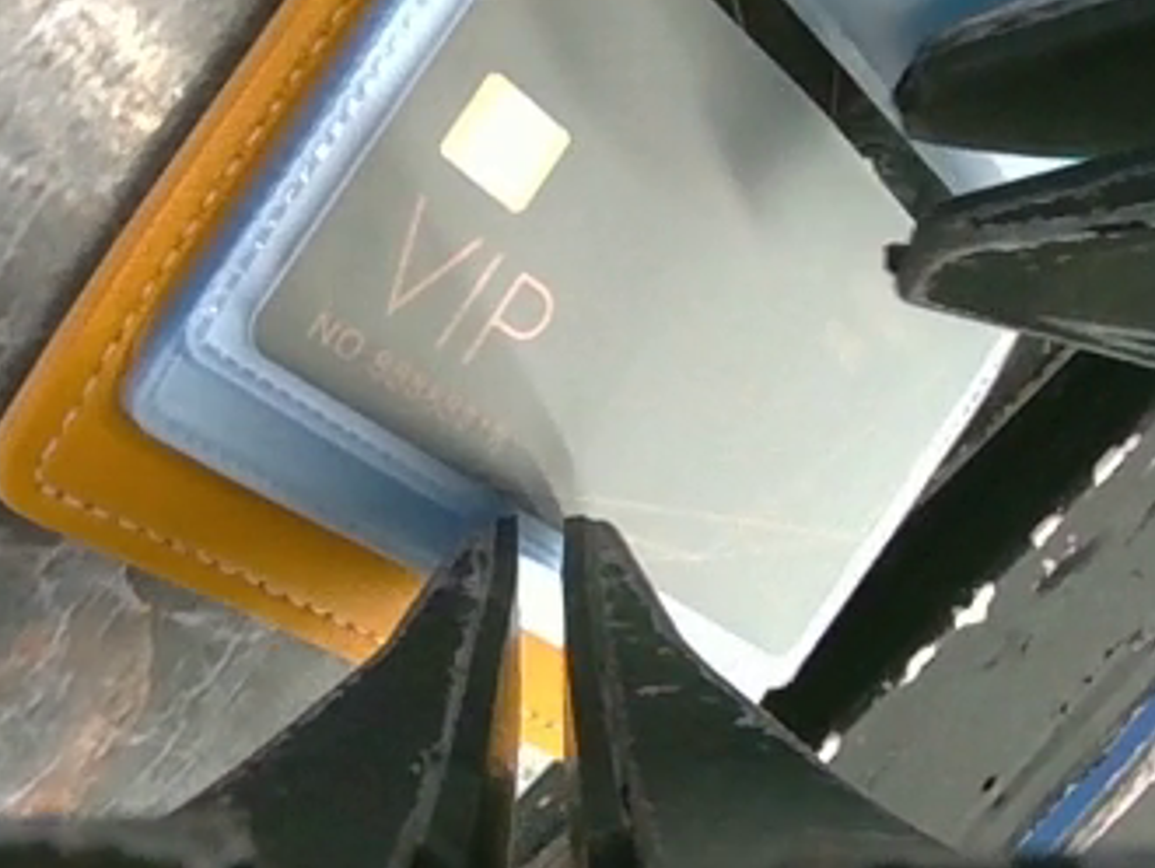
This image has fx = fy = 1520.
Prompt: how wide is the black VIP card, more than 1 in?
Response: Yes.

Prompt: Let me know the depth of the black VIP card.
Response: About 5.6 in.

